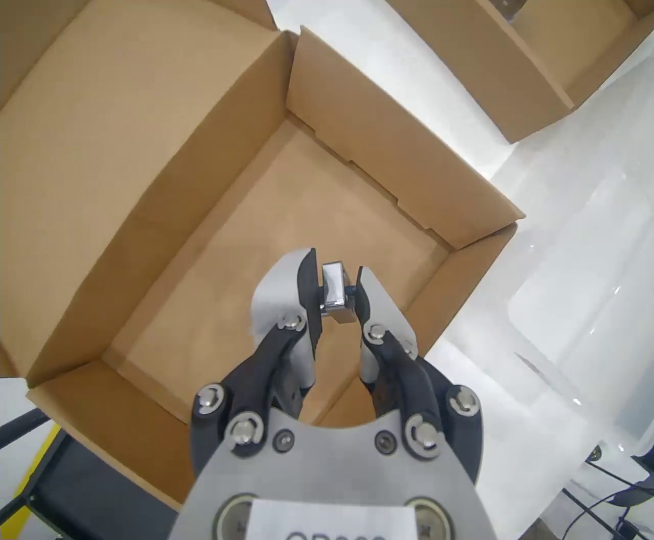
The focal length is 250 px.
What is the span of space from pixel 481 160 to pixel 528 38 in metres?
0.16

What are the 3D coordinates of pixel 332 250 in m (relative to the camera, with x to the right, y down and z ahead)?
(0.009, -0.019, 0.228)

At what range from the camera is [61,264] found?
153 mm

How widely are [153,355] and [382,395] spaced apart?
0.720 feet

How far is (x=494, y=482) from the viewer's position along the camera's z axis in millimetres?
251

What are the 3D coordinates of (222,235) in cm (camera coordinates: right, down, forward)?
(-9.0, -3.3, 21.8)

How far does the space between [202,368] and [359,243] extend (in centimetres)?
18.6

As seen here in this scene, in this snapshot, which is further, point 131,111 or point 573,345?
point 573,345

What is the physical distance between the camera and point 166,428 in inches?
7.56

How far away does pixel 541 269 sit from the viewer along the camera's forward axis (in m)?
0.24

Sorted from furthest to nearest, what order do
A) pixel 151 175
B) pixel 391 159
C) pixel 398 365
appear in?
pixel 391 159 → pixel 151 175 → pixel 398 365

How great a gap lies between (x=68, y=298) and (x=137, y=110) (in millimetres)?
135

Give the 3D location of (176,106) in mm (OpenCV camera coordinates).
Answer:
(-99, -111, 157)

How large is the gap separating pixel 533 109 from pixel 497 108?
33 mm

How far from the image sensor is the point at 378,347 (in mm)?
86

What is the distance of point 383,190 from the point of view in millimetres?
231

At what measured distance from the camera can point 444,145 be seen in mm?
165

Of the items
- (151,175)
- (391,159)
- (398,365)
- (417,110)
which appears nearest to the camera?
(398,365)

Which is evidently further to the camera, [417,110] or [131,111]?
[417,110]

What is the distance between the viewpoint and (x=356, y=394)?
211 mm

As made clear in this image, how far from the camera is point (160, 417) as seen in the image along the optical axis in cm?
19.6

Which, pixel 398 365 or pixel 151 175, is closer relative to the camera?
pixel 398 365

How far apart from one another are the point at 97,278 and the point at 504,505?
1.500ft
